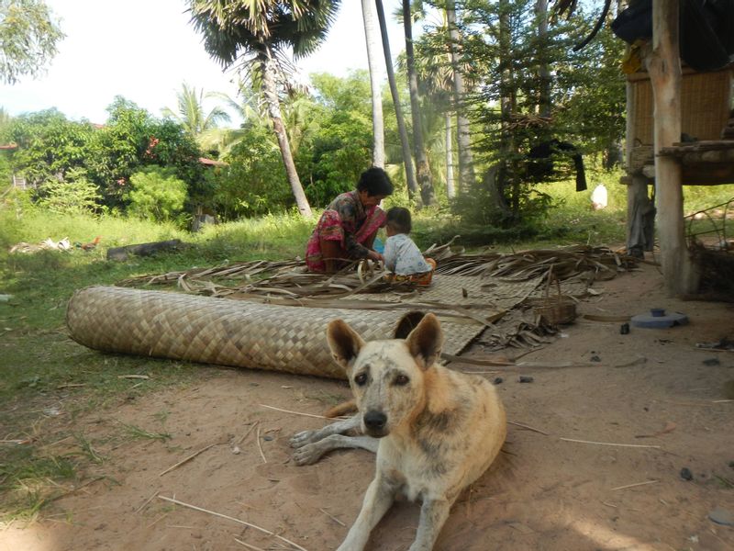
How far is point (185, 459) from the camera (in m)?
2.674
